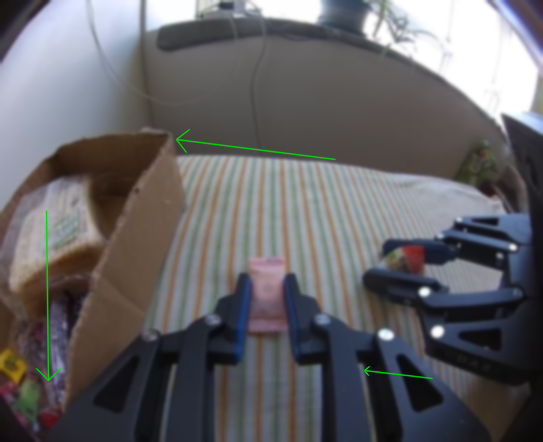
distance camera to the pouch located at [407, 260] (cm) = 11.5
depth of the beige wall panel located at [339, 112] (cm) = 47.0
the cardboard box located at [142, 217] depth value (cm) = 9.0
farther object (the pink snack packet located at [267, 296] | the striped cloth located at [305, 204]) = striped cloth
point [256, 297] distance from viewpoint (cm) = 11.5
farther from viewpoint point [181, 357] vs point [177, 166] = point [177, 166]
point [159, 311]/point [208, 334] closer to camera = point [208, 334]
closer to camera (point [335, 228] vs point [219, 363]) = point [219, 363]
